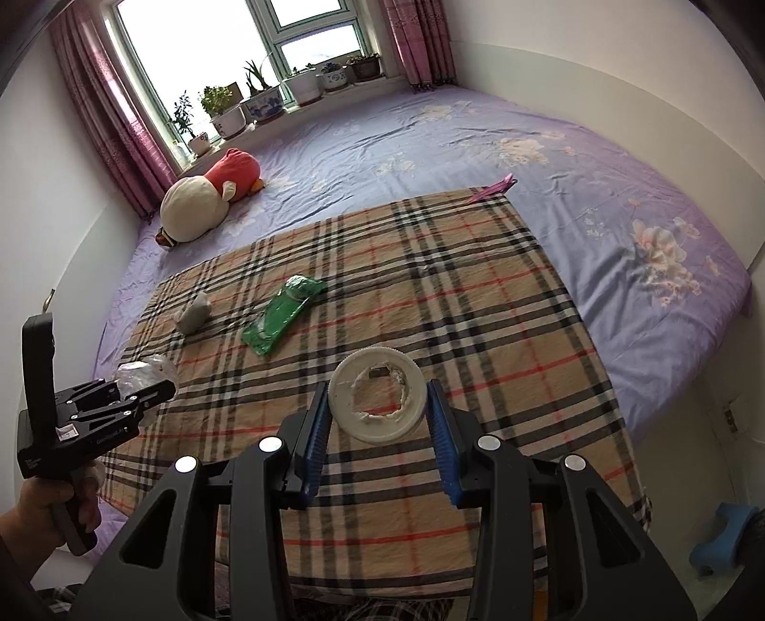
<question>Given the grey crumpled cloth and the bag, return the one farther from the camera. Reply in plain English.</question>
<answer>That would be the grey crumpled cloth.</answer>
<question>Estimate the camera's range to the green plastic packet. Round it. Reply in plain English.</question>
<answer>26 cm from the camera.</answer>
<question>What is the depth value of the blanket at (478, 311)? Round it. Reply in plain English.</question>
<answer>Roughly 22 cm from the viewpoint.</answer>
